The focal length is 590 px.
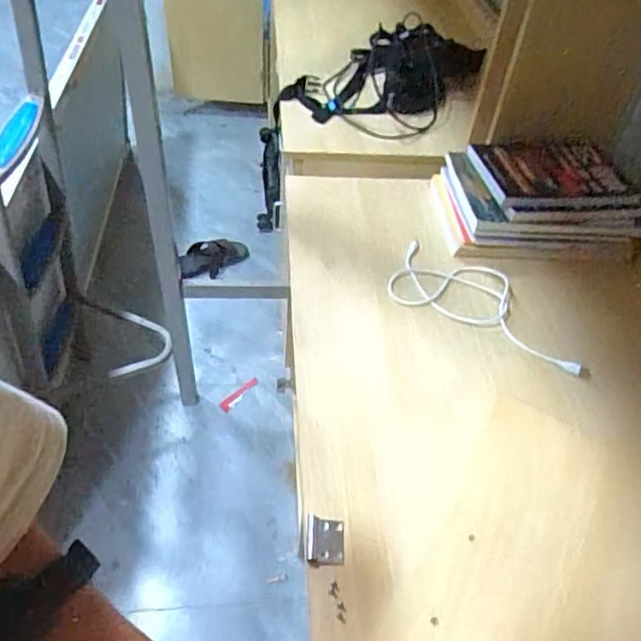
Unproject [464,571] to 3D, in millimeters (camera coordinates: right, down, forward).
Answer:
(144, 250, 585)

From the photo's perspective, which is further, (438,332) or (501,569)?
(438,332)

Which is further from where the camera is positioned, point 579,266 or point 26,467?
point 579,266

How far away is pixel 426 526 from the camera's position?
608 millimetres

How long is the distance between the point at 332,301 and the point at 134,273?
82.6cm

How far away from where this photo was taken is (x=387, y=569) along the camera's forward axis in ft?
1.922

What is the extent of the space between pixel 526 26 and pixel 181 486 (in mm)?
1195

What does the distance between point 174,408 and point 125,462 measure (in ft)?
0.589

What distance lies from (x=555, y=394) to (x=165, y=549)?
3.197 ft

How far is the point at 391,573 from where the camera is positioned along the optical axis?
583 mm

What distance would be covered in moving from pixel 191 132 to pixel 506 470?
218.3cm

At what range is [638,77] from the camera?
0.954 metres

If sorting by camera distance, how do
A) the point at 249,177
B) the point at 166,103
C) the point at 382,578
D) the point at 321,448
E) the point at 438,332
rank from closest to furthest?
the point at 382,578 → the point at 321,448 → the point at 438,332 → the point at 249,177 → the point at 166,103

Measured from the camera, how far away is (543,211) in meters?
0.900

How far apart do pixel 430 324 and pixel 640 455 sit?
0.310 metres

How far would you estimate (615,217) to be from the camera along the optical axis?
2.965 feet

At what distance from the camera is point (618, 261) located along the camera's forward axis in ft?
2.969

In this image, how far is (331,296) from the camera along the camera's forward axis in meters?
0.889

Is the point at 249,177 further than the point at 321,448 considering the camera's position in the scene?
Yes

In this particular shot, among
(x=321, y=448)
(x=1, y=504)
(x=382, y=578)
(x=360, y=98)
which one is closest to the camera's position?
(x=1, y=504)

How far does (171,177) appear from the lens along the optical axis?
97.13 inches

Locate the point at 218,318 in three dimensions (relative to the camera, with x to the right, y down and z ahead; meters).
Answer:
(-0.304, -0.006, 1.745)

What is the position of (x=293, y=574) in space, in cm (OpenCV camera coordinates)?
(-5.9, 55.3, 127.4)
